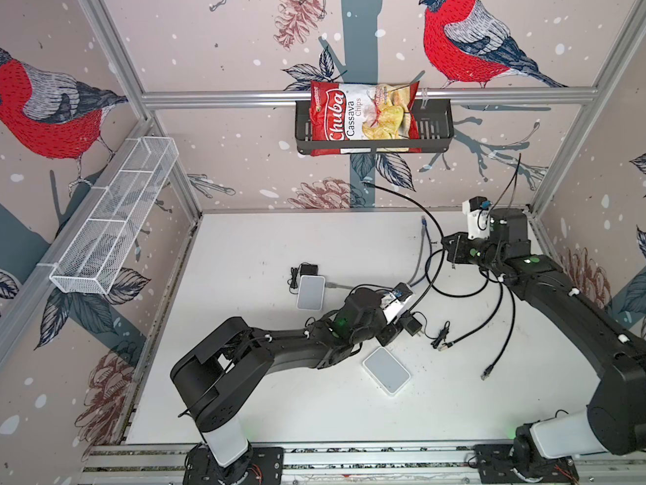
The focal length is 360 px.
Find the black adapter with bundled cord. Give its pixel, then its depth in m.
(305, 269), 1.051 m
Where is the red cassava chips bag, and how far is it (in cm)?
(339, 110), 90.7 cm
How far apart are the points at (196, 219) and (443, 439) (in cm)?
103.8
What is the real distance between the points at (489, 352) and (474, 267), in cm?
27.3
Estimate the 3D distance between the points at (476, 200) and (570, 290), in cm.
27.6
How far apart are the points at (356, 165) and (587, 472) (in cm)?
96.4
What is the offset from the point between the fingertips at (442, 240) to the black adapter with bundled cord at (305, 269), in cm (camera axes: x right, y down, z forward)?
-35.6, 8.4, 18.3
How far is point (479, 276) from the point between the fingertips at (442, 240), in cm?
13.5
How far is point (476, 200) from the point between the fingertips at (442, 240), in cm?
14.0
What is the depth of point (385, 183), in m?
1.218
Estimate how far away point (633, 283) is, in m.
0.857
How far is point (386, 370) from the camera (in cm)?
86.5
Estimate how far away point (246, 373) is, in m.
0.463
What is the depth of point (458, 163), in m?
1.167
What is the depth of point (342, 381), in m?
0.862
